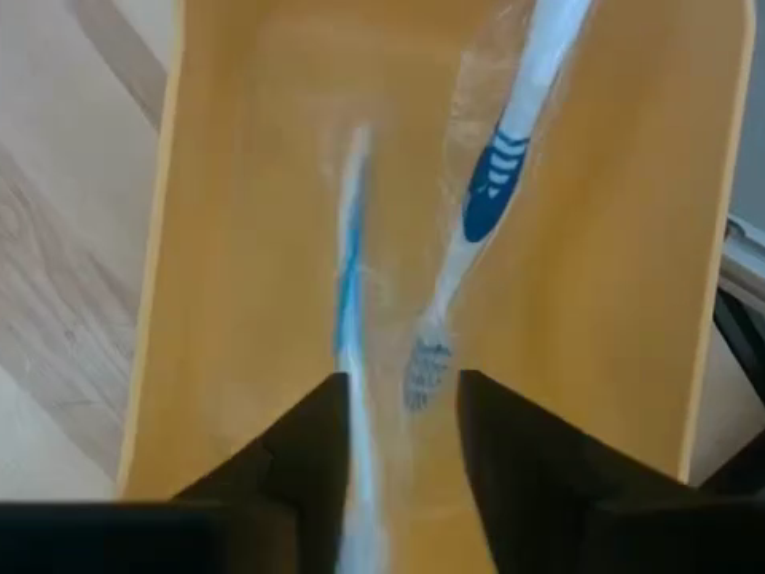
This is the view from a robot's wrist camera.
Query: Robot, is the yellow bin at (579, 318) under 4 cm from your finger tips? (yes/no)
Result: No
